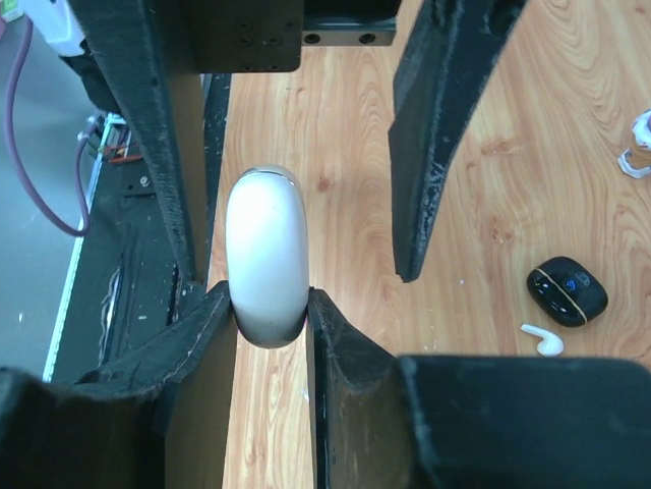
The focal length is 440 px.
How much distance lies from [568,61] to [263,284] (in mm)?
467

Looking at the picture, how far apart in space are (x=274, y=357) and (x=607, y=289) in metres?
0.279

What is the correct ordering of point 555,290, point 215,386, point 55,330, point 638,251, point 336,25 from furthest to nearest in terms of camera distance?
1. point 55,330
2. point 638,251
3. point 555,290
4. point 336,25
5. point 215,386

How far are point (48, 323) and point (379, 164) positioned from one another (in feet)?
1.255

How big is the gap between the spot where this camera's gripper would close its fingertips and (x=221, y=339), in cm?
4.7

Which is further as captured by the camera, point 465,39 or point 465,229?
point 465,229

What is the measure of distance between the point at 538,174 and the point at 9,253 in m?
0.573

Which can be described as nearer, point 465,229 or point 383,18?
point 383,18

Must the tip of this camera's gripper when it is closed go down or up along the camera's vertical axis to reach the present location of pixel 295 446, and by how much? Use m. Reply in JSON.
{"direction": "down", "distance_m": 0.148}

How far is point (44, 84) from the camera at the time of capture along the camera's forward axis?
58.5cm

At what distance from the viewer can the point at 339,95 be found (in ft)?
1.602

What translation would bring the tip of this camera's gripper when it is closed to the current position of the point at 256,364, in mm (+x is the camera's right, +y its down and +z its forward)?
(-43, 90, 238)

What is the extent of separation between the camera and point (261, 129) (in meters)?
0.488

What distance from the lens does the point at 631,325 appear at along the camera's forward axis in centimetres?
35.2

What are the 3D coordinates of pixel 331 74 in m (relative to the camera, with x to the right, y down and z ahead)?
(0.006, -0.194, 0.502)

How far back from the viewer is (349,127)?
468 millimetres

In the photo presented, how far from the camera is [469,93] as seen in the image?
0.113 metres

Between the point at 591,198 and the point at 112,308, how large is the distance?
0.461 m

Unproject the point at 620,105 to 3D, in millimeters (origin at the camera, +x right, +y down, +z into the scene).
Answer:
(274, -129, 425)

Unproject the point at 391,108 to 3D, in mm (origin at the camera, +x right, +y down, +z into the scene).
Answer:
(69, -144, 469)

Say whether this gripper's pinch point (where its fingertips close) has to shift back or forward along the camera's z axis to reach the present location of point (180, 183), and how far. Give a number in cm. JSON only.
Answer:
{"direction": "back", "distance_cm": 3.0}

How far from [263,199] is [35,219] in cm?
50.4

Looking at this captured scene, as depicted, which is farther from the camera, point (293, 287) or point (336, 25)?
point (336, 25)

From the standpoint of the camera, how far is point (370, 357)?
0.085 meters

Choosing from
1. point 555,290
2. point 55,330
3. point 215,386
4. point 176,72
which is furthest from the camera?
point 55,330

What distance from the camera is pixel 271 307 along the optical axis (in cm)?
11.8

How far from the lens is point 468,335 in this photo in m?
0.368
